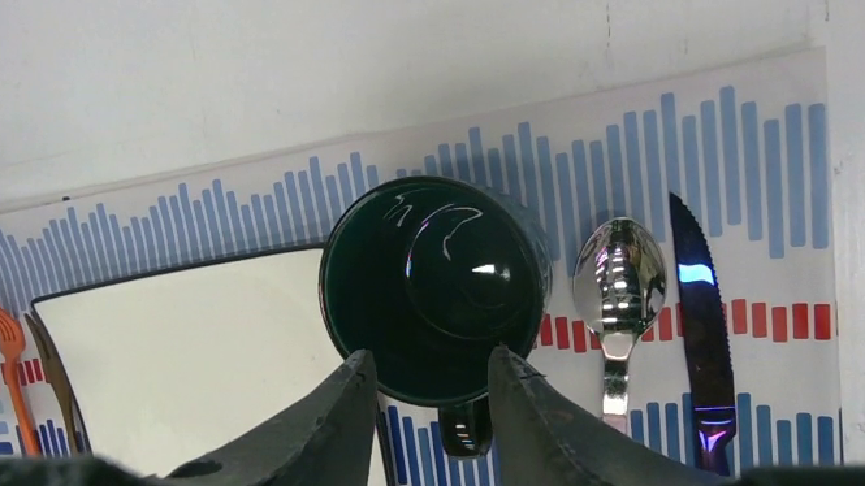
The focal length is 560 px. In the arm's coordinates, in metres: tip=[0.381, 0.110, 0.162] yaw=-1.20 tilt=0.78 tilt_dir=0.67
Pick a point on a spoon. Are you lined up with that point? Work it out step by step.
Spoon: at (619, 282)
Where the gripper would land if it went straight down: (516, 289)
Error right in the image ≈ 0.049 m
Error up in the image ≈ 0.007 m
Image right, in the arm's axes = (cos(yaw), sin(yaw)) = (cos(-1.20), sin(-1.20)) = (0.362, -0.932)
Image up, in the arm's axes = (-sin(yaw), cos(yaw)) = (0.932, 0.362)
Move = error right * image right + error up * image up = 0.049 * (0.362, -0.932) + 0.007 * (0.932, 0.362) = (0.024, -0.043) m
Goal = tip + move = (0.381, 0.110) + (0.024, -0.043) = (0.405, 0.067) m
Distance to move = sqrt(0.024^2 + (-0.043)^2) = 0.049 m
Lined up (within 0.02 m)? 0.049 >= 0.02, so no
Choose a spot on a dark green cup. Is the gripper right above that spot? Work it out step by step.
Dark green cup: at (436, 269)
Where the gripper would land if it went straight down: (516, 289)
Error right in the image ≈ -0.042 m
Error up in the image ≈ 0.009 m
Image right, in the arm's axes = (cos(yaw), sin(yaw)) = (cos(-1.20), sin(-1.20)) = (0.362, -0.932)
Image up, in the arm's axes = (-sin(yaw), cos(yaw)) = (0.932, 0.362)
Move = error right * image right + error up * image up = -0.042 * (0.362, -0.932) + 0.009 * (0.932, 0.362) = (-0.007, 0.042) m
Goal = tip + move = (0.381, 0.110) + (-0.007, 0.042) = (0.374, 0.152) m
Distance to move = sqrt((-0.007)^2 + 0.042^2) = 0.043 m
Lined up (within 0.02 m)? 0.043 >= 0.02, so no
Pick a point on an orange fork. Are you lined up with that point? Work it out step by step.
Orange fork: at (11, 334)
Where the gripper would land if it went straight down: (516, 289)
Error right in the image ≈ -0.358 m
Error up in the image ≈ -0.045 m
Image right, in the arm's axes = (cos(yaw), sin(yaw)) = (cos(-1.20), sin(-1.20)) = (0.362, -0.932)
Image up, in the arm's axes = (-sin(yaw), cos(yaw)) = (0.932, 0.362)
Move = error right * image right + error up * image up = -0.358 * (0.362, -0.932) + (-0.045) * (0.932, 0.362) = (-0.172, 0.317) m
Goal = tip + move = (0.381, 0.110) + (-0.172, 0.317) = (0.209, 0.427) m
Distance to move = sqrt((-0.172)^2 + 0.317^2) = 0.361 m
Lined up (within 0.02 m)? 0.361 >= 0.02, so no
